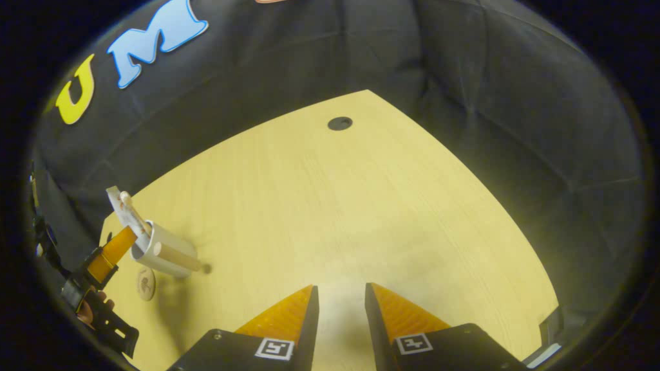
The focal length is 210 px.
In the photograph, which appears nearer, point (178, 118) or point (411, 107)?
point (178, 118)

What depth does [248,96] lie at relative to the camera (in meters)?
0.547

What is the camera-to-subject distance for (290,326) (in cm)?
8.2

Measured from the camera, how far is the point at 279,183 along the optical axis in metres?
0.385

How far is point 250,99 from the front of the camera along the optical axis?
55.6 centimetres

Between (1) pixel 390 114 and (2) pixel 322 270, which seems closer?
(2) pixel 322 270

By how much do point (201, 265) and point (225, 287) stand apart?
7.9 centimetres

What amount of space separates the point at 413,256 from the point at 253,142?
1.528 feet

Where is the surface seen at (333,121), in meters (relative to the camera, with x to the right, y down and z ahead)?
(0.009, -0.174, 0.488)

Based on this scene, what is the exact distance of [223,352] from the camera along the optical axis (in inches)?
1.96

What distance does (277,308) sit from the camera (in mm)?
101

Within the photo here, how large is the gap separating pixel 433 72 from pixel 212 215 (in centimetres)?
72.4

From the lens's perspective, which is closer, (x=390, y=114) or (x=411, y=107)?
(x=390, y=114)

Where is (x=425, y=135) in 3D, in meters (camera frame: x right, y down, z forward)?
(0.188, -0.118, 0.386)

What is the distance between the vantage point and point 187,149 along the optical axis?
22.87 inches

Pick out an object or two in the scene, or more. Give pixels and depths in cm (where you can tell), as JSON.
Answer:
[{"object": "coaster", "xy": [145, 283]}, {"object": "cup", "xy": [167, 256], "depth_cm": 21.1}]

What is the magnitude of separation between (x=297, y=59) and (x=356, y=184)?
18.76 inches

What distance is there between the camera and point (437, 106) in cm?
57.2
